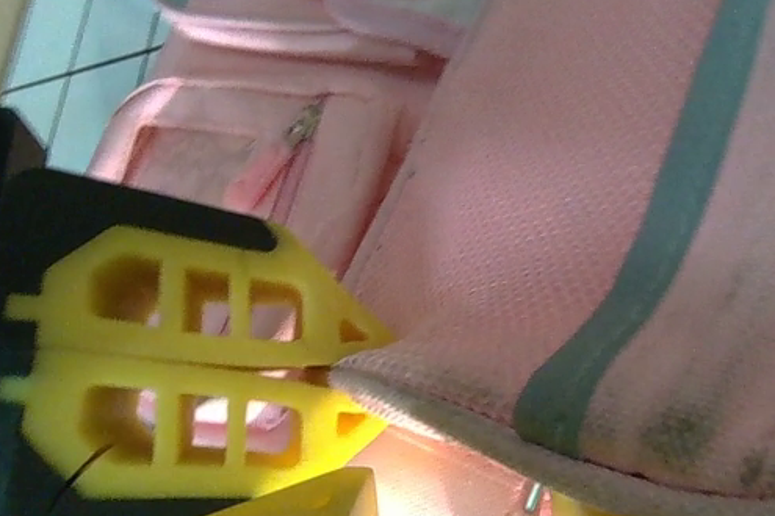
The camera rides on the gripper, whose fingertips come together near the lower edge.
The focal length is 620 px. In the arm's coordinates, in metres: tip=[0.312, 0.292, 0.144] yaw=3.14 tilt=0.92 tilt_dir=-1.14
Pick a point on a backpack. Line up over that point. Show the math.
Backpack: pixel (611, 139)
Spot straight below the gripper: (522, 496)
Offset right in the image ≈ 0.025 m
Offset up in the image ≈ 0.060 m
Image right, in the arm's axes = (cos(yaw), sin(yaw)) = (cos(3.14), sin(3.14)) = (-1.000, 0.002)
Image up, in the arm's axes = (-sin(yaw), cos(yaw)) = (-0.002, -1.000)
Move = offset right × image right + offset up × image up = 0.025 × (-1.000, 0.002) + 0.060 × (-0.002, -1.000) = (-0.025, -0.060) m
Target = tip + move = (0.312, 0.292) + (-0.025, -0.060) = (0.287, 0.232) m
Distance to move = √((-0.025)² + (-0.060)²) = 0.065 m
Already lined up (within 0.02 m)? 0.065 ≥ 0.02, so no
